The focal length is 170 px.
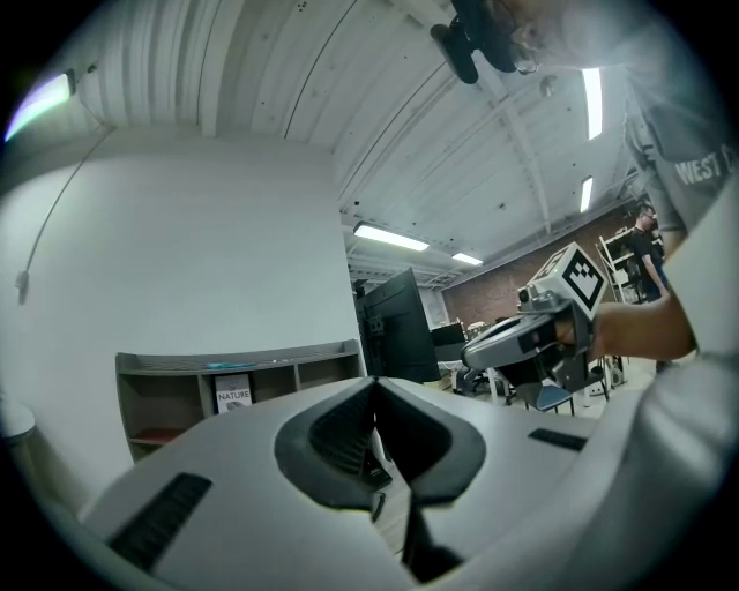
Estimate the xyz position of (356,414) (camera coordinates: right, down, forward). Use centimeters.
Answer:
(-0.9, 6.7, 8.6)

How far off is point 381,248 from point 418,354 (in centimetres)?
236.1

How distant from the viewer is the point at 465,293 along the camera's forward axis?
5152mm

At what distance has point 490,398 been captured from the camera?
7.434 ft

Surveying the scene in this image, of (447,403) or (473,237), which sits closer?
(447,403)

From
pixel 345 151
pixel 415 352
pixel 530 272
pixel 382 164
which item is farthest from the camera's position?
pixel 530 272

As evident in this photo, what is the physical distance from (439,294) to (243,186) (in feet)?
17.29

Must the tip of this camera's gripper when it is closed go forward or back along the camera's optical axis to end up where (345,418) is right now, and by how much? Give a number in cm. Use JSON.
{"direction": "back", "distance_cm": 3.2}

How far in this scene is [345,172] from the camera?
1.52 meters

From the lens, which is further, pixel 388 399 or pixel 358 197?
pixel 358 197

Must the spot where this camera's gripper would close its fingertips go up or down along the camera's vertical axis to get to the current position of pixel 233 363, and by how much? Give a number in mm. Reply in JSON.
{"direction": "down", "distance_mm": 194}

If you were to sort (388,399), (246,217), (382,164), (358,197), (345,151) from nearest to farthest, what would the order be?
1. (388,399)
2. (246,217)
3. (345,151)
4. (382,164)
5. (358,197)

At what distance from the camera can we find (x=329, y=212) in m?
1.02

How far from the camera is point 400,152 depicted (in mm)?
1400

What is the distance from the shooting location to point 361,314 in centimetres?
148.3

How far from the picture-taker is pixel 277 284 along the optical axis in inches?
28.14

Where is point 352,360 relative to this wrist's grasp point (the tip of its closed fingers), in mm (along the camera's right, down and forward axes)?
(-91, 231, 612)

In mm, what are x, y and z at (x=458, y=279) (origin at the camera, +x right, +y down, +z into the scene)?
(2695, -467, 5064)

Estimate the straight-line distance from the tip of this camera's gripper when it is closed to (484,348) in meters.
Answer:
0.12

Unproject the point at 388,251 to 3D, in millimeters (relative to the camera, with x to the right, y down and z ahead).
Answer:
(307, -818, 3172)

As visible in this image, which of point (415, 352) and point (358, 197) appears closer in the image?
point (415, 352)

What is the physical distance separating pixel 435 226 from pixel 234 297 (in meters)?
2.94

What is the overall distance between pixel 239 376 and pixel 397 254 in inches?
127.21

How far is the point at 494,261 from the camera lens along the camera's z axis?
14.594 ft

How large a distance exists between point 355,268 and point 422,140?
2.53 m

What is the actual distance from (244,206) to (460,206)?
2.69 m

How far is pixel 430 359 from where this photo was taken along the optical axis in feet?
3.14
